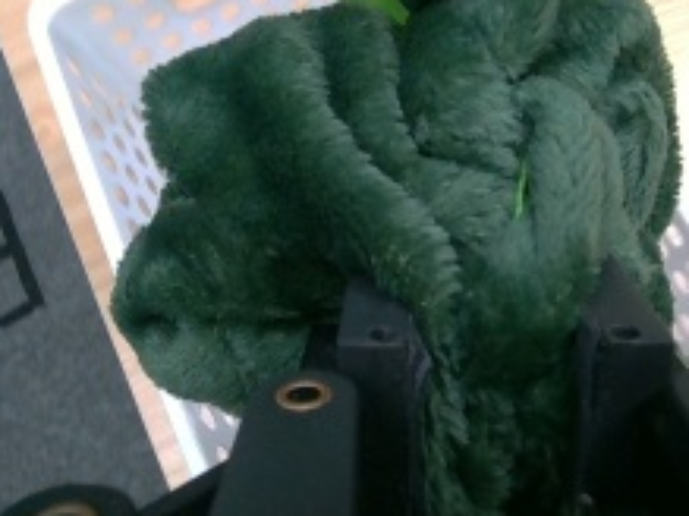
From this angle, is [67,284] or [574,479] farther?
[67,284]

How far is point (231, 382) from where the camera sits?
0.109 meters

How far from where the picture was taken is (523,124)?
0.266 feet

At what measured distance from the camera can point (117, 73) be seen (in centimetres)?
29.4

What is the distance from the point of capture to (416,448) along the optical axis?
0.077 metres

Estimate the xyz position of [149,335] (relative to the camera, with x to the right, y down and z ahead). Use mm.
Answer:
(-31, 12, 114)

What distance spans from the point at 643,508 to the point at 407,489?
0.027 metres

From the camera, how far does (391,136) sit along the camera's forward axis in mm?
81

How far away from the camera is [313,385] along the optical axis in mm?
73

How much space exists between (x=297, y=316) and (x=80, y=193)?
0.827 ft

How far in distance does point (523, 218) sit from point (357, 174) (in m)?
0.020

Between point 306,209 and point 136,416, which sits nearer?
point 306,209

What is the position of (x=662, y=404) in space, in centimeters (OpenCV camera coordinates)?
(3.4, 1.6, 7.1)

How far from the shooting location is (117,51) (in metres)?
0.286

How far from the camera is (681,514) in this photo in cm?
6.5

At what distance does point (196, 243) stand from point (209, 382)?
0.084ft

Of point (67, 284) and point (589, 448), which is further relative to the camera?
point (67, 284)

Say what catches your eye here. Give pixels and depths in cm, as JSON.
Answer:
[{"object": "dark green plush toy", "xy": [413, 187], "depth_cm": 8.0}]
